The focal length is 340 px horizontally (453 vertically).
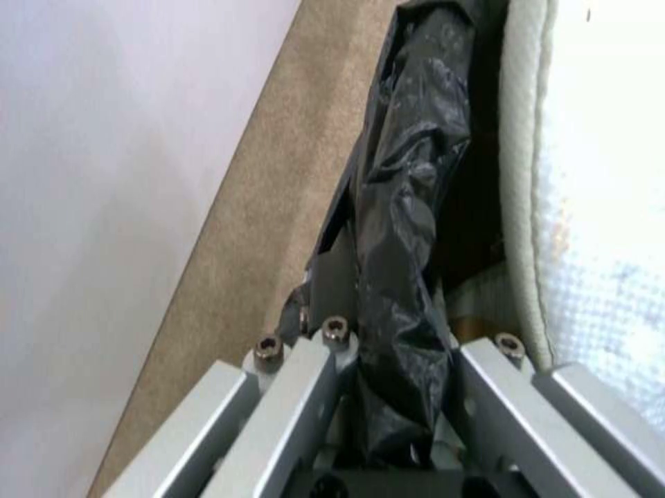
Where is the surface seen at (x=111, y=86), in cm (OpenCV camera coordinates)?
(-18.7, -10.2, 28.5)

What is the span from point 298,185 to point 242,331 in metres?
0.218

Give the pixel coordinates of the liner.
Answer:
(409, 173)

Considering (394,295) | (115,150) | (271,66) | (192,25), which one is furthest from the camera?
(271,66)

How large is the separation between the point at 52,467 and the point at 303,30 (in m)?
0.725

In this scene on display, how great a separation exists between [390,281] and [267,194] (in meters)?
0.519

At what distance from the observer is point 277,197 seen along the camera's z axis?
1.924 feet

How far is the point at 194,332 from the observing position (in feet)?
1.588

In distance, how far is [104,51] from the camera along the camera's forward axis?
0.889 ft

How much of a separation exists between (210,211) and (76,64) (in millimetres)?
317

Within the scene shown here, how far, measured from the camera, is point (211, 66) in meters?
0.438

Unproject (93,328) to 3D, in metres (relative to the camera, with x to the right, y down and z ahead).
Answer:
(-0.241, 0.061, 0.338)

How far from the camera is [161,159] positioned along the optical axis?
1.244 ft

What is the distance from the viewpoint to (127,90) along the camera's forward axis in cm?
30.3

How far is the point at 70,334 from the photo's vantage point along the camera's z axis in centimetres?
30.7

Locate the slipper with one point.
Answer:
(596,208)

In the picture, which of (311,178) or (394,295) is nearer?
(394,295)

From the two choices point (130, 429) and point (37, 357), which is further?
point (130, 429)

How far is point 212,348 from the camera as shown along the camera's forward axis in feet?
1.567
